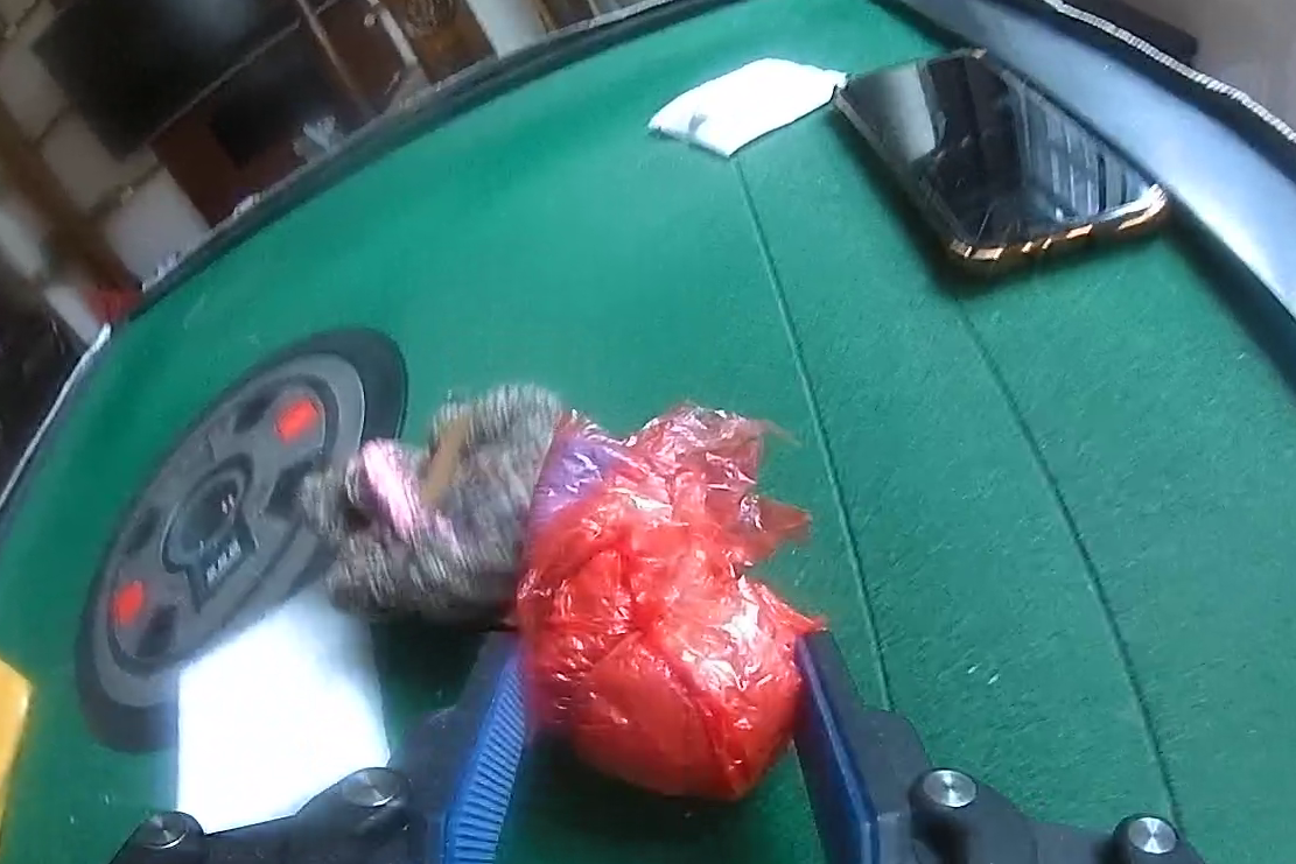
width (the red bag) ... 5.0 centimeters.
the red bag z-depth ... 10.3 centimeters.
